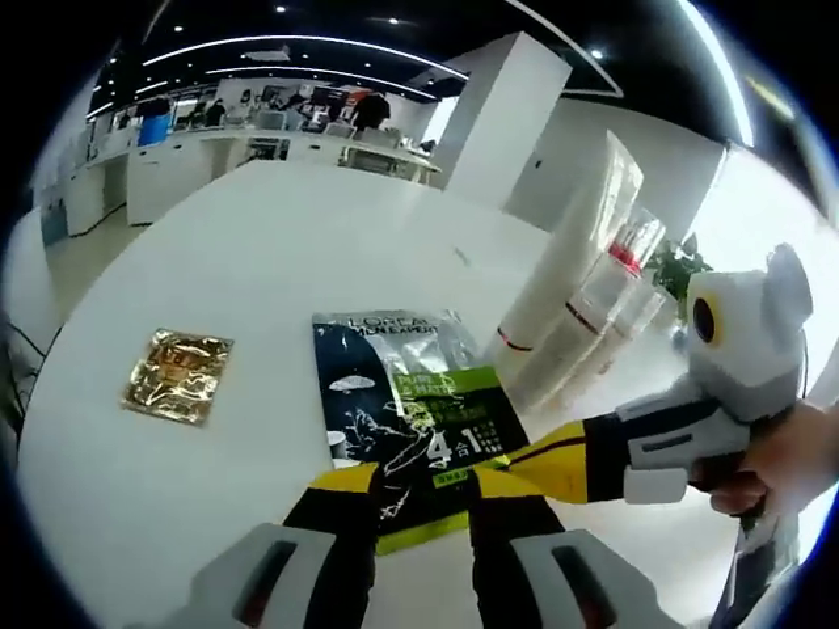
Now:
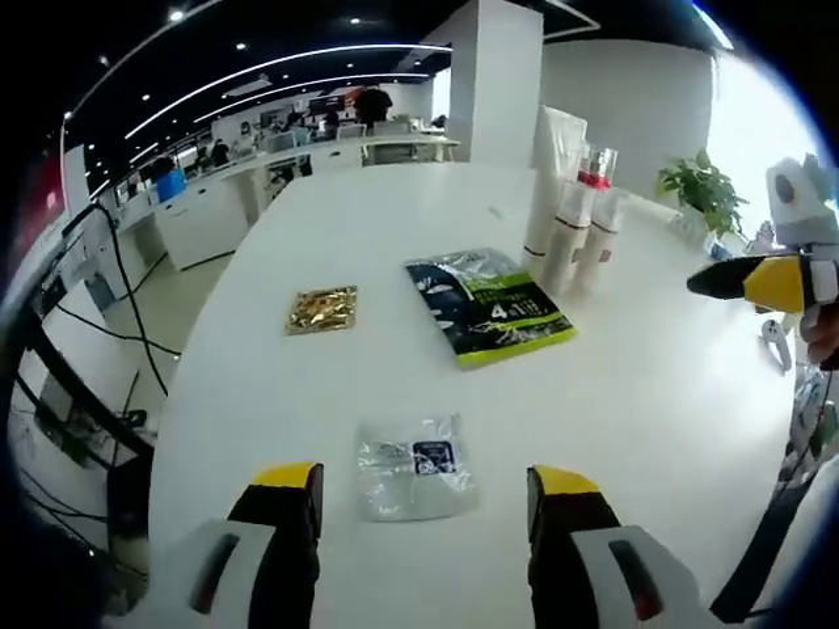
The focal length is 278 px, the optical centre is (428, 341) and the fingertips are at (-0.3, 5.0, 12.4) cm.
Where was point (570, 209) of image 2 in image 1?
[593, 296]
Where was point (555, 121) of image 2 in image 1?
[612, 168]
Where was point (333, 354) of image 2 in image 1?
[162, 464]
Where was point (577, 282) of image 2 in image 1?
[559, 395]
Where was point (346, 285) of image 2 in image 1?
[223, 335]
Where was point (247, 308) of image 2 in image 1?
[104, 335]
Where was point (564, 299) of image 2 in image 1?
[535, 418]
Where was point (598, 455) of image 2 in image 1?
out of view
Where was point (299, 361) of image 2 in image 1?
[118, 461]
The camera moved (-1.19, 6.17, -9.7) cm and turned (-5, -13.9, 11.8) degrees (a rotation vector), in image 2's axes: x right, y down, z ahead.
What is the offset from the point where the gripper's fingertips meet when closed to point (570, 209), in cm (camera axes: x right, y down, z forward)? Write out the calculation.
In image 1: (593, 296)
Lens distortion: too large to triangulate
Depth ≈ 20.0 cm
Right of the camera ≈ 12.5 cm
Down from the camera ≈ -11.6 cm
From the fingertips = (right, down, depth) - fingertips = (12.5, -11.6, 20.0) - (-0.3, 5.0, 12.4) = (12.8, -16.6, 7.6) cm
Between the fingers? no
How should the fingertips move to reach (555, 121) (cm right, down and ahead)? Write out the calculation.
In image 1: (612, 168)
Lens distortion: large, but it mostly cancels out here
Corrected for the turn = (612, 168) rotated by (5, 13.9, -11.8) degrees = (691, 34)
Parallax in x = 691 - 555 = 136 px
Pixels from centre = 691 - 428 = 263 px
Depth = (focal length · move right - pixels from centre · move ahead) / parallax = (278 · (-1.19) - 263 · (-9.7)) / 136 = (-330.82 - (-2551.1)) / 136 = 2220.28 / 136 = 16.3 cm
Right of the camera ≈ 10.9 cm
Down from the camera ≈ -19.0 cm
From the fingertips = (right, down, depth) - fingertips = (10.9, -19.0, 16.3) - (-0.3, 5.0, 12.4) = (11.2, -24.0, 3.9) cm
Between the fingers? no
